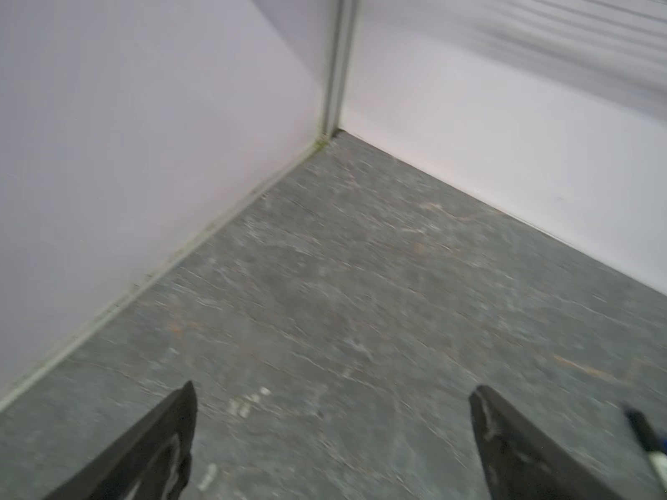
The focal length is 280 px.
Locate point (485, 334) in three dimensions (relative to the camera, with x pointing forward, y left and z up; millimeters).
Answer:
(330, -174, -90)

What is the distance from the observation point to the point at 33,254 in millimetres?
219

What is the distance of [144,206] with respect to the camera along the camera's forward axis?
283 mm

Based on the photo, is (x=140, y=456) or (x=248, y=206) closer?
(x=140, y=456)

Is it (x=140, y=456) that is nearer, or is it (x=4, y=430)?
(x=140, y=456)

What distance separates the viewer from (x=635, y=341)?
0.355 metres

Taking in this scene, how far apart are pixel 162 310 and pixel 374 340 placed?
0.738ft

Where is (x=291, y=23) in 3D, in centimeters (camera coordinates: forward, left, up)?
(35.1, 5.4, 26.9)

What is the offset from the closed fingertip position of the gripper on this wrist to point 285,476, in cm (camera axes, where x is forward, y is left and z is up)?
(13.3, 3.6, -12.1)

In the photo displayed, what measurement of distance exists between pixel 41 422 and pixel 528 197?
0.627 meters

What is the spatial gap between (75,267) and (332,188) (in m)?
0.314

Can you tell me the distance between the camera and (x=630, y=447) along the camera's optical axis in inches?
11.13

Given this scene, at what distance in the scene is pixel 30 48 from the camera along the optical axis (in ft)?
0.553

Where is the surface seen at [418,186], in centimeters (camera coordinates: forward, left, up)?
(46.6, -13.9, 9.8)

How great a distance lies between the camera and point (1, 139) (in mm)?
175

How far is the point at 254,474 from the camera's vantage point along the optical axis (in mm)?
226

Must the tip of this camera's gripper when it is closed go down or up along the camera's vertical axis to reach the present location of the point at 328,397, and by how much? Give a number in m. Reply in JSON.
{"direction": "down", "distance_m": 0.079}

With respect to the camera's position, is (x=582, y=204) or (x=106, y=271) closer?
(x=106, y=271)

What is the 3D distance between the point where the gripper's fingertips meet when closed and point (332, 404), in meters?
0.189

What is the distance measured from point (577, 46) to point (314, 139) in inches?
14.49

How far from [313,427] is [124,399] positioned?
0.166m

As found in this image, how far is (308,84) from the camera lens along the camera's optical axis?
43.6cm

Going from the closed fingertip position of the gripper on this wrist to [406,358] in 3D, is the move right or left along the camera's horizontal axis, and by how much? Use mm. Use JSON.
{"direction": "right", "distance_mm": 79}

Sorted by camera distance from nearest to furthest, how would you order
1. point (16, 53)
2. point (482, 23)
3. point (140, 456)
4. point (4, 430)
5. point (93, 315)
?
1. point (140, 456)
2. point (16, 53)
3. point (4, 430)
4. point (93, 315)
5. point (482, 23)

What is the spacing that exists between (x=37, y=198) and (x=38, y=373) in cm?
14.8

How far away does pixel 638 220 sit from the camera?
39.6 centimetres

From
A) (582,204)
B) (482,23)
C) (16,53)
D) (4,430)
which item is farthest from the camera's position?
(582,204)
